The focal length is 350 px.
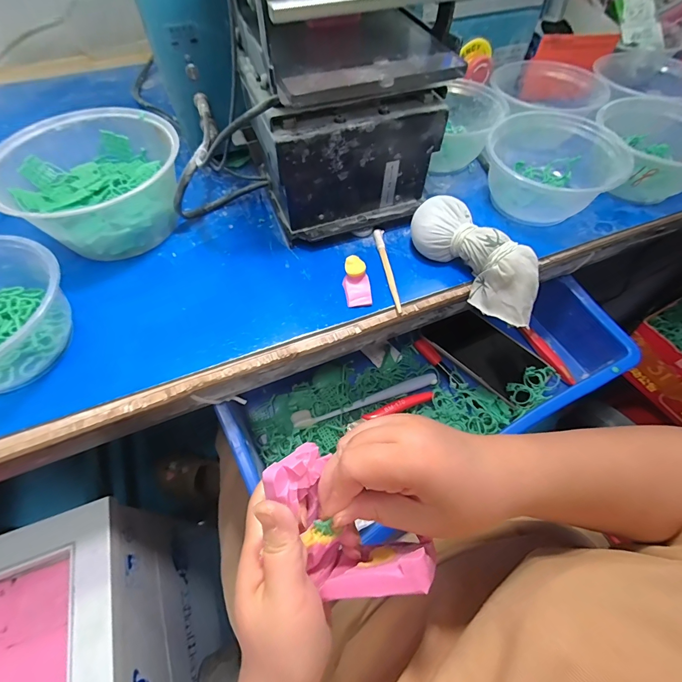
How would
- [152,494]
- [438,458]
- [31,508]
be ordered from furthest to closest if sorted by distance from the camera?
[152,494] > [31,508] > [438,458]

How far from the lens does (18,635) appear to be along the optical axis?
1.105ft

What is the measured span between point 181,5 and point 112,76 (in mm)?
353

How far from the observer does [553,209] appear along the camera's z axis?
1.213ft

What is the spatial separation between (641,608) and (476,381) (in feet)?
0.907

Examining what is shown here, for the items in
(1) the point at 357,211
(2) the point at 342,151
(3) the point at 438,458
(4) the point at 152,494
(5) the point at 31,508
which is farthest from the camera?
(4) the point at 152,494

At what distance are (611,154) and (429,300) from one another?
245 millimetres

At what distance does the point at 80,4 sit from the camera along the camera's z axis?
0.553m

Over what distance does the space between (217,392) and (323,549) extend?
0.164 m

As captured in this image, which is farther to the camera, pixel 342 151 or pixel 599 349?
pixel 599 349

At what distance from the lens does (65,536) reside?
357 millimetres

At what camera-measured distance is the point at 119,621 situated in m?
0.333

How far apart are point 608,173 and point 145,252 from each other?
48.0cm

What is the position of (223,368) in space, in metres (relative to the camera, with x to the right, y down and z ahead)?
(-0.098, 0.023, 0.291)

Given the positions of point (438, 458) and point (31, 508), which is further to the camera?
point (31, 508)

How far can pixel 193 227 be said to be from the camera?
0.379 m

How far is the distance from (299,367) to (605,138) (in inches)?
15.49

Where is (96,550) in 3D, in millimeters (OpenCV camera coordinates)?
(-246, 211, 350)

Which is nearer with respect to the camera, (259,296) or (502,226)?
(259,296)

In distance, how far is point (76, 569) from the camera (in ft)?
1.129

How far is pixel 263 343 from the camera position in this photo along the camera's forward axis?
0.300 metres

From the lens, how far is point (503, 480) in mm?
207

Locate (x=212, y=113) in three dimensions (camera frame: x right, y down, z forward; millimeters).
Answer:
(-140, -249, 381)
